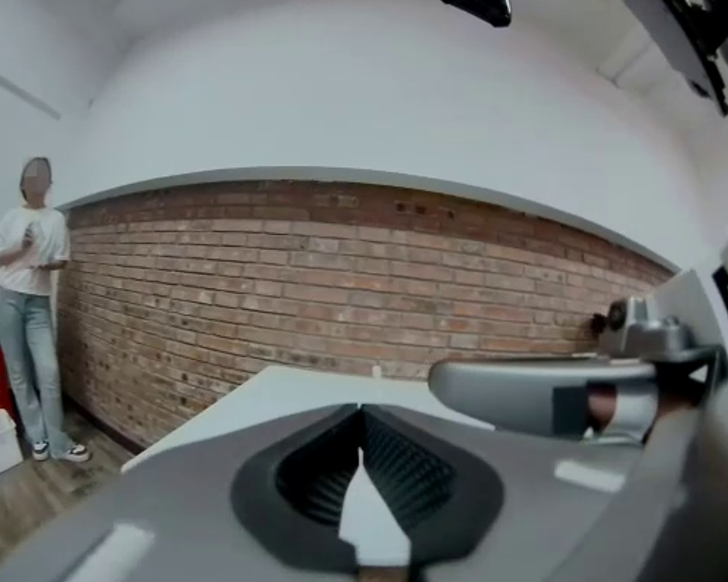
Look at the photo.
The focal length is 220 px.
### Find the depth of the spot at pixel (416, 388).
The camera is 66.3 cm from the spot at pixel (416, 388).

### how far between the spot at pixel (355, 231) and the spot at pixel (461, 300)
Best guess: 43.6 cm.

### The spot at pixel (161, 196) to the spot at pixel (534, 284), how far?
It comes to 163.1 cm.

### Please report the distance between the lens and the spot at pixel (461, 300).
It's roughly 73.7 cm from the lens.

### Can you tell if the spot at pixel (327, 127) is closer to the camera than the spot at pixel (161, 196)? Yes or no?
Yes.

### distance from camera to the spot at pixel (550, 284)?
I'd estimate 74.5 cm.

### Depth of the spot at pixel (534, 284) from the viewer?
The spot at pixel (534, 284) sits about 74.4 cm away.

